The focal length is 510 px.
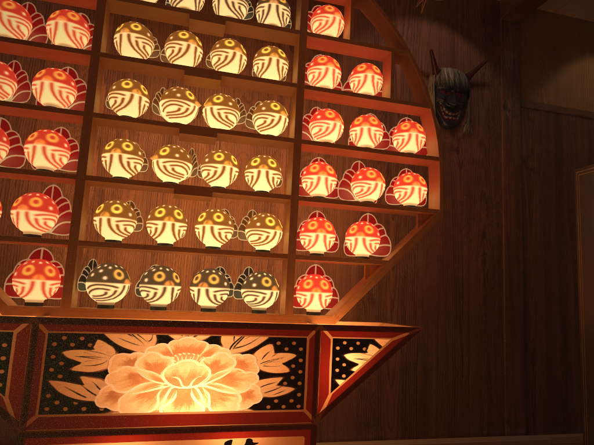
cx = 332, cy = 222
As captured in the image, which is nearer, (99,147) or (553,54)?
(99,147)

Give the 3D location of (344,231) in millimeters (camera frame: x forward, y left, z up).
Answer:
(2612, -58, -46)

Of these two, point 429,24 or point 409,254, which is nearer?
point 409,254

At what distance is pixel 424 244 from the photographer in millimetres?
2731

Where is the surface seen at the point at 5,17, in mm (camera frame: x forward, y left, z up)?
(1705, 1089, 682)

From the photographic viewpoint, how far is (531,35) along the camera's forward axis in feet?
10.2

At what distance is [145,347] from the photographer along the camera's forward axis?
158 cm

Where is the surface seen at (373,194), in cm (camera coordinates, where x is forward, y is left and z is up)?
(201, -16, 11)

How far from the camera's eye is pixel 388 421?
2.54m

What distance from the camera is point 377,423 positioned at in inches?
99.5

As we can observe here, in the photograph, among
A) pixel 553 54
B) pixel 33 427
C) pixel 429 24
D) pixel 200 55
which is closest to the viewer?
pixel 33 427

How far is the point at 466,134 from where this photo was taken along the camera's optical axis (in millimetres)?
2868

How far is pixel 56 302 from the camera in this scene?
2.20 m

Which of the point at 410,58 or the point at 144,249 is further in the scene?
the point at 410,58

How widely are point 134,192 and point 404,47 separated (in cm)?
136

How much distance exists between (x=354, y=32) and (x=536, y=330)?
1930 mm

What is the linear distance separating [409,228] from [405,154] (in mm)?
725

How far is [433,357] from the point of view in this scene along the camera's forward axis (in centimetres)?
266

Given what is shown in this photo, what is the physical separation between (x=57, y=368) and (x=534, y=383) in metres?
2.36

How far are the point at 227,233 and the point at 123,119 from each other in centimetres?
53

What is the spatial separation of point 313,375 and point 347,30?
137cm

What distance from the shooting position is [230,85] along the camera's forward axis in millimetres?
1979

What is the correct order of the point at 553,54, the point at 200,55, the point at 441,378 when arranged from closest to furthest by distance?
the point at 200,55 → the point at 441,378 → the point at 553,54
